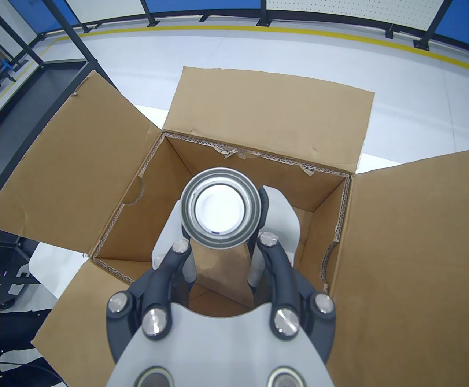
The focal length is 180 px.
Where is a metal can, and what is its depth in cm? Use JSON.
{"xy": [220, 202], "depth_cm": 8.9}
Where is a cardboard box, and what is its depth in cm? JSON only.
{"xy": [98, 184], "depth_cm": 24.4}
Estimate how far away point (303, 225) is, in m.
0.353
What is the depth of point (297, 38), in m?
1.606
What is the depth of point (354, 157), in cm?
22.5
